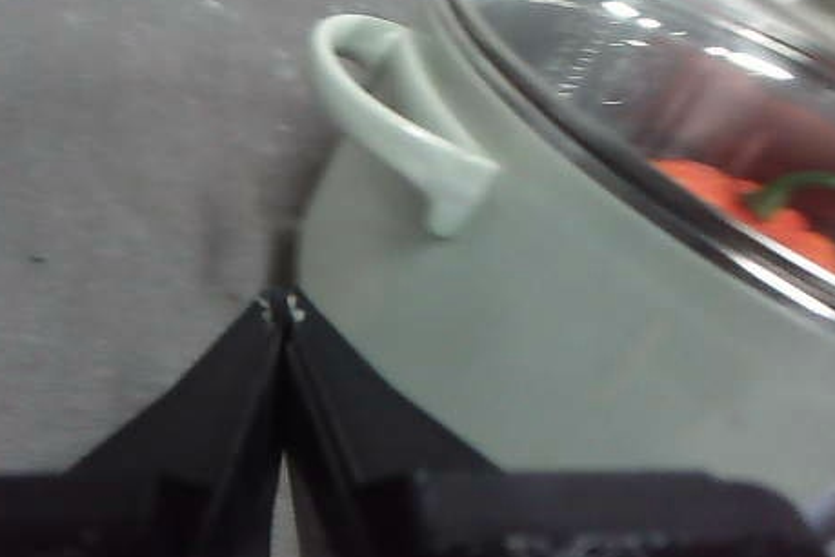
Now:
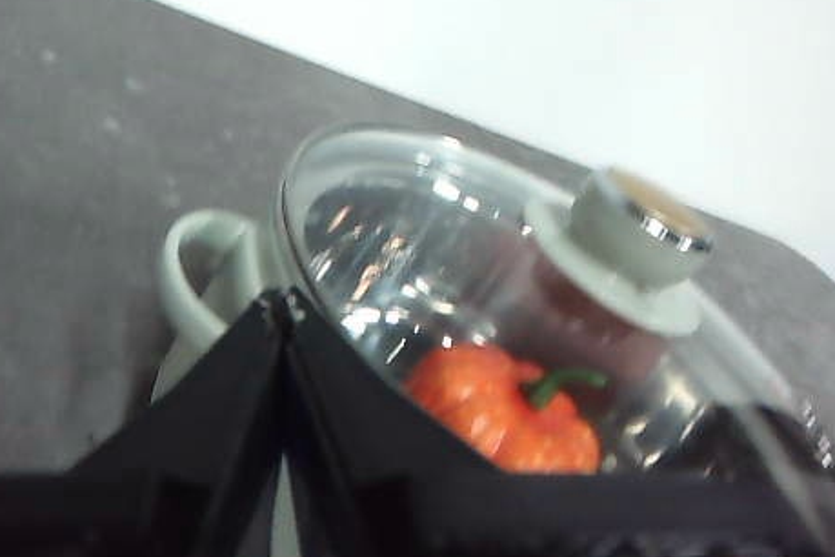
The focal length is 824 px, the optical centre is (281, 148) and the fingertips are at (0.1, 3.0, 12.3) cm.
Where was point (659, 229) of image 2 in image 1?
out of view
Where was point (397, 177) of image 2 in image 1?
out of view
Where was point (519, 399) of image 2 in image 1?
[743, 211]
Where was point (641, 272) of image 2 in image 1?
out of view
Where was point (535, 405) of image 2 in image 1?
[764, 216]
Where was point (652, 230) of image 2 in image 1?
out of view
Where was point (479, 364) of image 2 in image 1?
[690, 177]
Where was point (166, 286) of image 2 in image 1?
[325, 82]
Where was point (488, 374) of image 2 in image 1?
[702, 185]
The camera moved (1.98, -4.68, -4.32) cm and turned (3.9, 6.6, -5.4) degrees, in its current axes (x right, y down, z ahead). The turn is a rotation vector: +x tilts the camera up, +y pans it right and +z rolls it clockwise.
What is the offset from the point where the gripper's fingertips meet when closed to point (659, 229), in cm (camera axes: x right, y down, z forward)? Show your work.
Match in image 1: out of view, so can't triangulate
Estimated depth ≈ 27.3 cm
Right of the camera = (x - centre x) · depth / focal length = (659 - 281) · 27.3 / 824 = 12.5 cm
Down from the camera = (y - centre y) · depth / focal length = (229 - 148) · 27.3 / 824 = 2.7 cm
From the fingertips = (right, down, depth) - fingertips = (12.5, 2.7, 27.3) - (0.1, 3.0, 12.3) = (12.4, -0.3, 15.0) cm
Between the fingers? no
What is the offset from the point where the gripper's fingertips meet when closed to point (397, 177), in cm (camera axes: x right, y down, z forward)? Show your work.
Match in image 1: out of view, so can't triangulate
Estimated depth ≈ 37.7 cm
Right of the camera = (x - centre x) · depth / focal length = (397 - 281) · 37.7 / 824 = 5.3 cm
Down from the camera = (y - centre y) · depth / focal length = (177 - 148) · 37.7 / 824 = 1.3 cm
From the fingertips = (right, down, depth) - fingertips = (5.3, 1.3, 37.7) - (0.1, 3.0, 12.3) = (5.2, -1.7, 25.4) cm
Between the fingers? no
